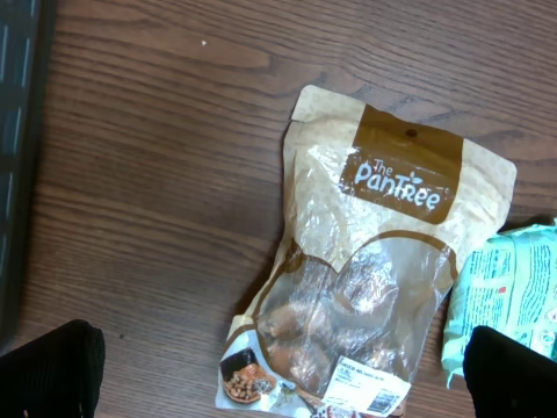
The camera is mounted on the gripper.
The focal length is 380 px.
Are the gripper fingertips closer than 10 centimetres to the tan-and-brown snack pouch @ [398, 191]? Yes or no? No.
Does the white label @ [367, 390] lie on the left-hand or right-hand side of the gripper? Right, no doubt.
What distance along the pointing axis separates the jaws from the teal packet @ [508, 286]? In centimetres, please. About 13.5 centimetres.
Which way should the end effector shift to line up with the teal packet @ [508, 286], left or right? Hmm, right.
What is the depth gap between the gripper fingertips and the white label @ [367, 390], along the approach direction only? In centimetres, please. Around 10.0 centimetres forward.
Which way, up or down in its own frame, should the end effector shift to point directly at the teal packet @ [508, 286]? Move down.
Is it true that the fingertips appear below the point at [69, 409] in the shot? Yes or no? No.
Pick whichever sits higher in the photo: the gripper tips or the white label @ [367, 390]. In the photo, the gripper tips appear higher than the white label @ [367, 390].
